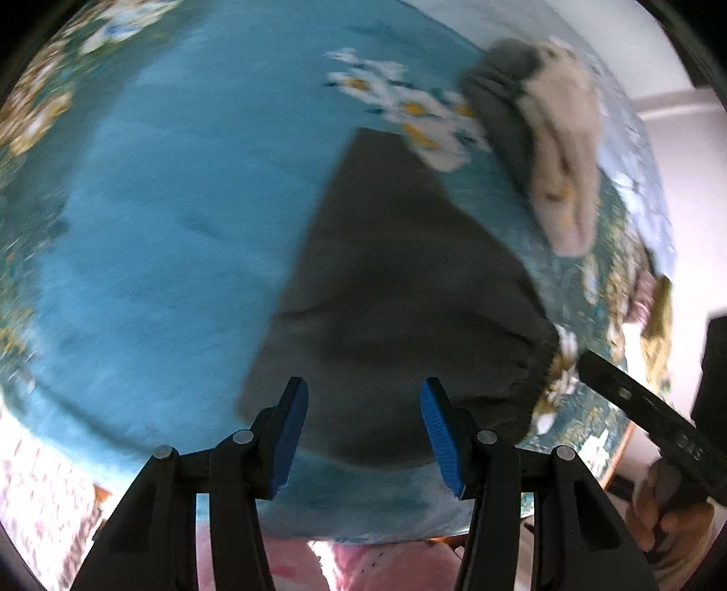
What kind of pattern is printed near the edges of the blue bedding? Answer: A floral pattern
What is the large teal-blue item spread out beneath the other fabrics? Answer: A blanket or bedspread
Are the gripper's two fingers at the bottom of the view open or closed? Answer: The two fingers are open, with a gap between them.
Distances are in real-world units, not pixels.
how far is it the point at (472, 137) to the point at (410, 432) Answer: Going straight from the point at (472, 137) to the point at (410, 432) covers 12.9 inches.
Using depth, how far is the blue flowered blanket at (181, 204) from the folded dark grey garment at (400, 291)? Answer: The straight-line distance between the blue flowered blanket at (181, 204) and the folded dark grey garment at (400, 291) is 7.9 inches.
